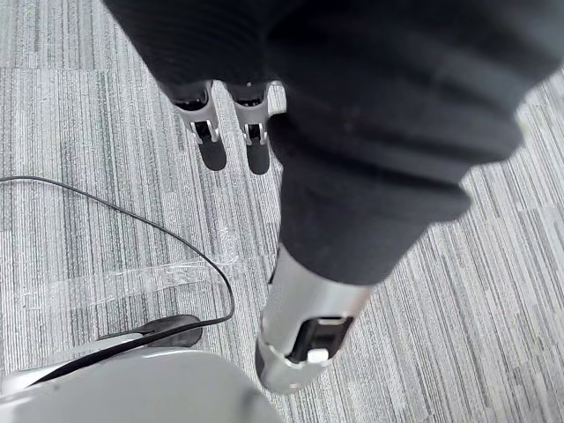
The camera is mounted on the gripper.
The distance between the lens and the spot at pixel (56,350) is 0.486 metres.
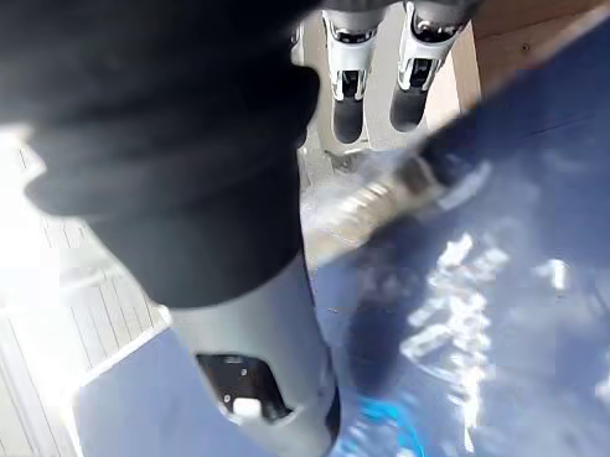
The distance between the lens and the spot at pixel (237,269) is 0.073 metres.
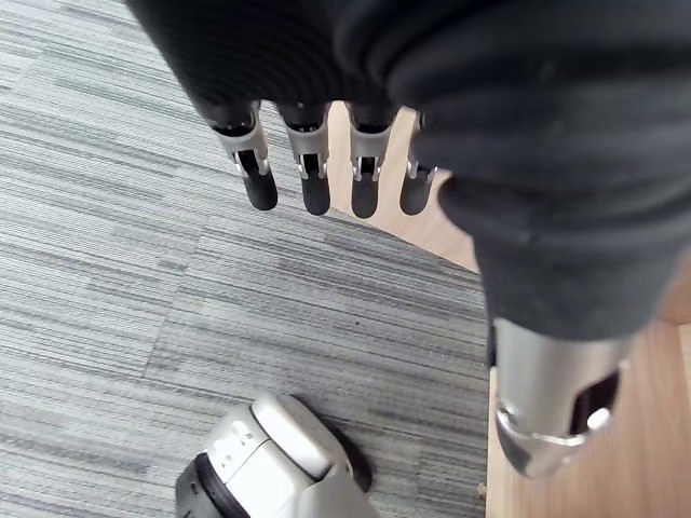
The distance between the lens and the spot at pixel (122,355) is 0.523 metres.
